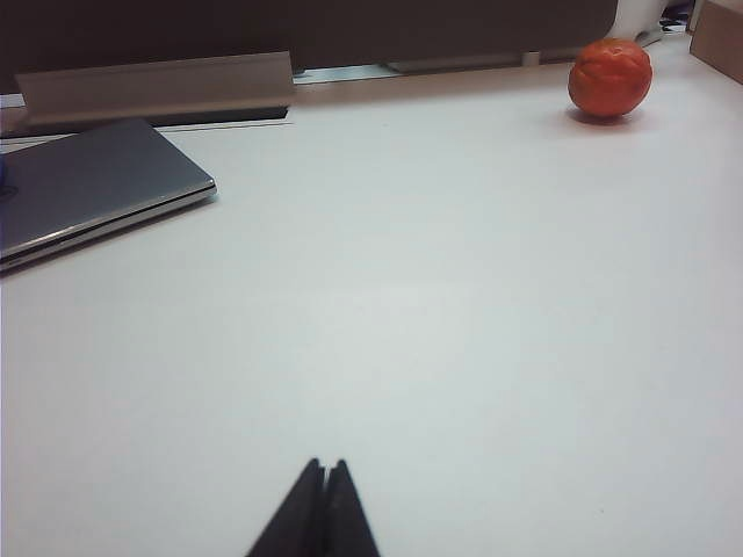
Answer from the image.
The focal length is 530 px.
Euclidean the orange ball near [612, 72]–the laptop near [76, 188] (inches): 19.7
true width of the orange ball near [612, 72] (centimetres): 7.3
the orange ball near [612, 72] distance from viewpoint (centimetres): 50.2
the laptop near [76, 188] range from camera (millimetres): 464
